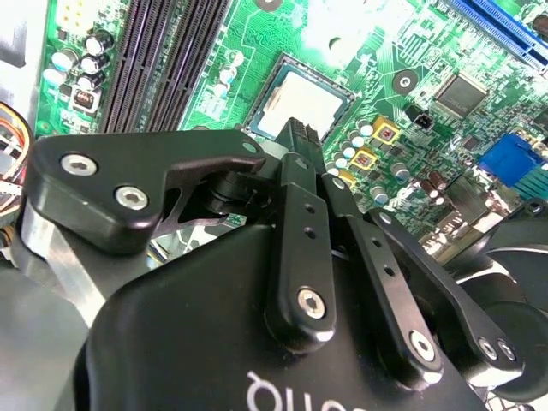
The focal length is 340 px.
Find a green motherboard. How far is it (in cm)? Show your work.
Pixel: (404, 79)
Edge pixels: (38, 118), (538, 118)
Span in pixels = 538 - 38 = 500 px
Physical span ≈ 26.0 cm
Distance from the camera = focal length · physical span / span in pixels = 340 · 26.0 / 500 = 17.7 cm
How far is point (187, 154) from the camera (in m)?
0.09
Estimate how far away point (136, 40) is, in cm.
14.6
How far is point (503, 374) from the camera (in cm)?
8.6
